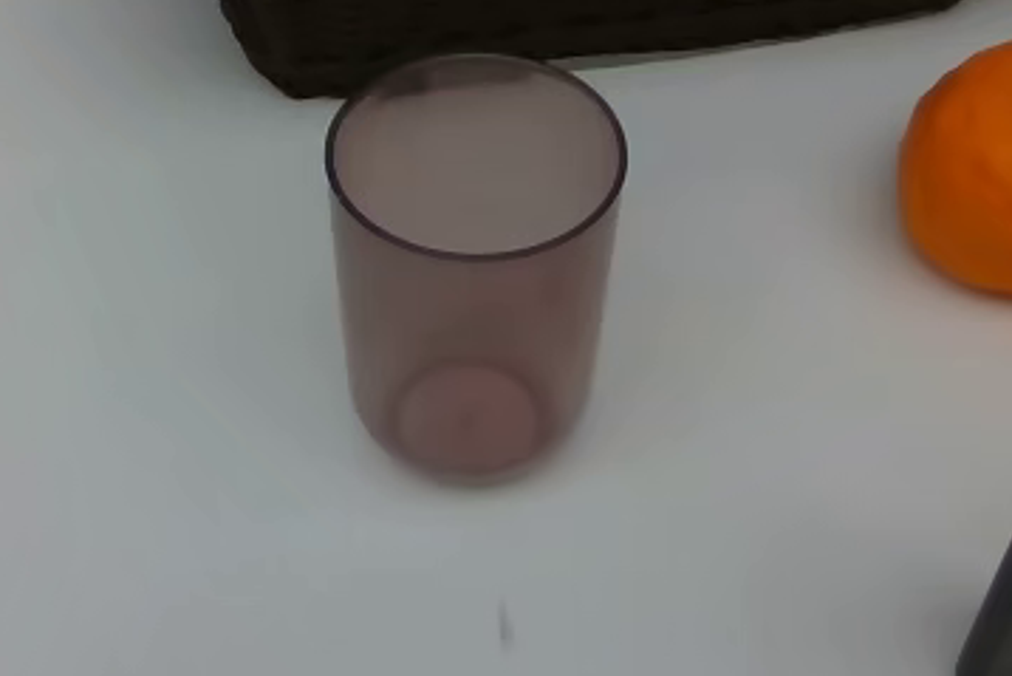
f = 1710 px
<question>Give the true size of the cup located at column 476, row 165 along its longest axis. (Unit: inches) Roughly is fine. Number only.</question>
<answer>4</answer>
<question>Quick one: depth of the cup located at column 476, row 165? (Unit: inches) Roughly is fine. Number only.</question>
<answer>17</answer>
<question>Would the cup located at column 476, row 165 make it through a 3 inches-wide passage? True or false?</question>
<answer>true</answer>
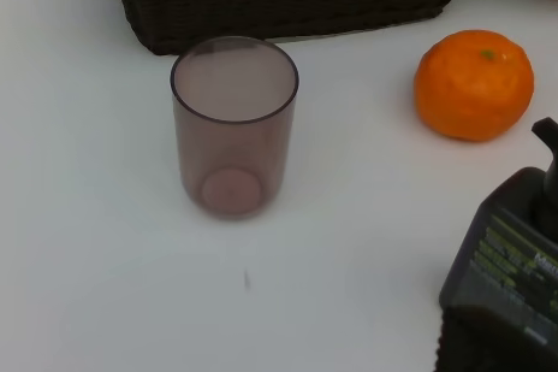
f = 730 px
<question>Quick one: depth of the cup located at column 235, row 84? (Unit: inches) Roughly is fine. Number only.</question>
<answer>17</answer>
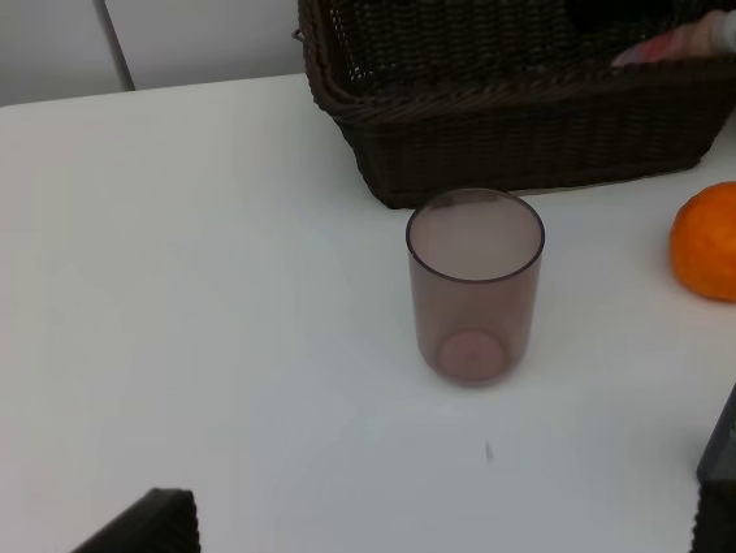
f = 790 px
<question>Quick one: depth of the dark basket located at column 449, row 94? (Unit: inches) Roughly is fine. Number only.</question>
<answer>18</answer>
